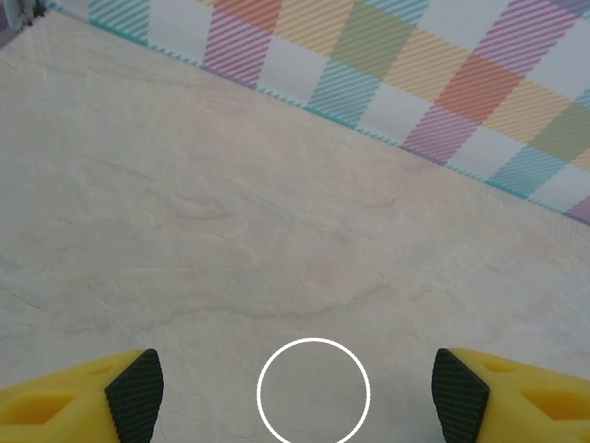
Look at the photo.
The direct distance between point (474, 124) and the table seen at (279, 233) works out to 0.378 metres.
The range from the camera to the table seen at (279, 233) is 0.443 metres.
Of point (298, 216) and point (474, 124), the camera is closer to point (298, 216).
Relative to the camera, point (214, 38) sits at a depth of 0.551 metres.
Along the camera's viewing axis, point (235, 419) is 0.316 metres out.
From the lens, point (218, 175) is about 0.461 metres away.
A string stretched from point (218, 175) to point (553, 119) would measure 0.510 metres.
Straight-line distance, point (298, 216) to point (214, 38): 0.298 metres.
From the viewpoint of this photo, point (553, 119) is 0.578 metres away.
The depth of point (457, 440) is 0.081 metres.
